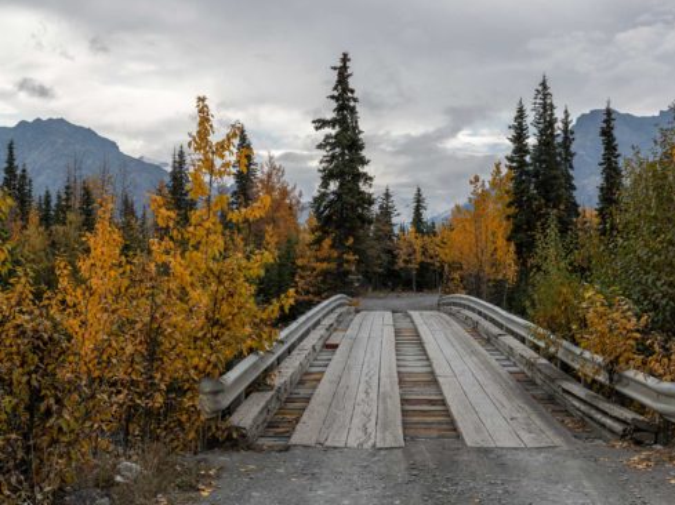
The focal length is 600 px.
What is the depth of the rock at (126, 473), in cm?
479.3
